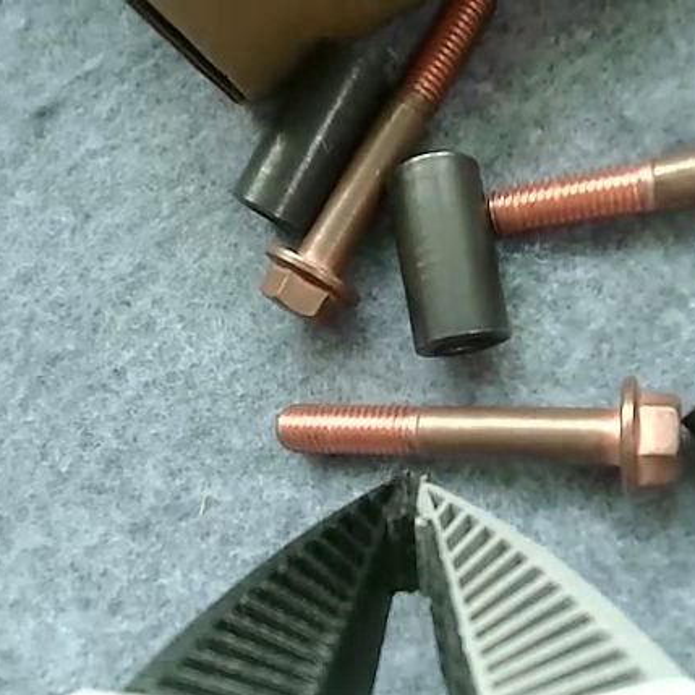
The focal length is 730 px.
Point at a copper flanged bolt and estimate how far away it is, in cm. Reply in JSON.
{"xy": [467, 428], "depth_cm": 13.4}
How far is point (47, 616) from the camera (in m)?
0.160
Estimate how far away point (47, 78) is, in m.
0.172
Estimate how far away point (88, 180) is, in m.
0.167
